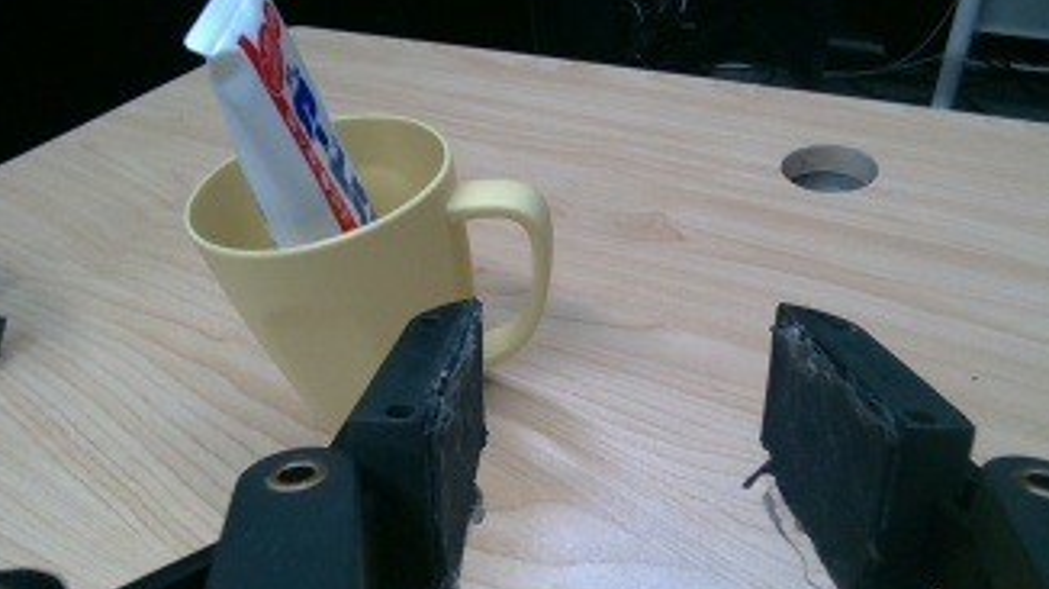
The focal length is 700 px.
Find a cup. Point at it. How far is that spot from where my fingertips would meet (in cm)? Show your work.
Where the fingertips would meet: pixel (623, 375), depth: about 11.2 cm
Cup: pixel (326, 294), depth: about 20.7 cm
Forward = object depth - fingertip depth = 20.7 - 11.2 = 9.5 cm
Right of the fingertips: about -8.0 cm
Down from the fingertips: about -1.8 cm
Straight-line distance = sqrt(forward^2 + right^2 + down^2) = sqrt(9.5^2 + (-8.0)^2 + (-1.8)^2) = 12.5 cm
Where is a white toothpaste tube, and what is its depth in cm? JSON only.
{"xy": [291, 156], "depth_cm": 18.8}
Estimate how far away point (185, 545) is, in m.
0.25
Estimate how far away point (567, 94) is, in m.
0.48
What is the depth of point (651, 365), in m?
0.29
